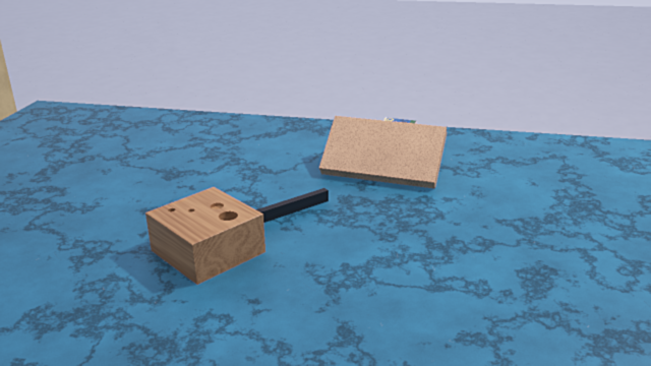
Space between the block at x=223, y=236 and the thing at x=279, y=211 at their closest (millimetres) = 20mm
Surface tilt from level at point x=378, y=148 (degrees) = 35°
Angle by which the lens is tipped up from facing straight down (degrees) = 64°
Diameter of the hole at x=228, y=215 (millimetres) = 20mm
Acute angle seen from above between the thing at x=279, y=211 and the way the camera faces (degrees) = 56°
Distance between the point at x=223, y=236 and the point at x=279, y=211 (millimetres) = 119mm
